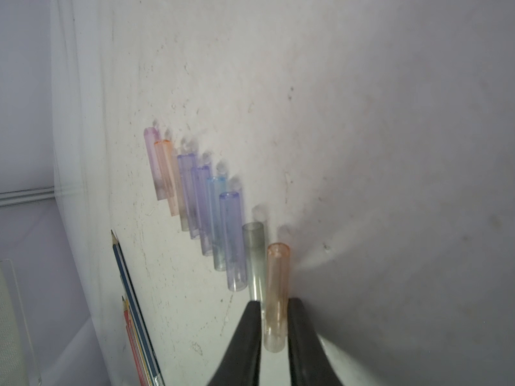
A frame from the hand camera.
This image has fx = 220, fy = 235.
TCP move to the orange translucent cap at <277, 283> (L/R, U/D, F/B) - 0.2cm to the right; 1.1cm up; 0.5cm forward
the grey cap at <255, 257> offset from gripper (L/R) - 0.9cm to the left
Own-frame vertical gripper shift toward the grey cap at <255, 257> - Up
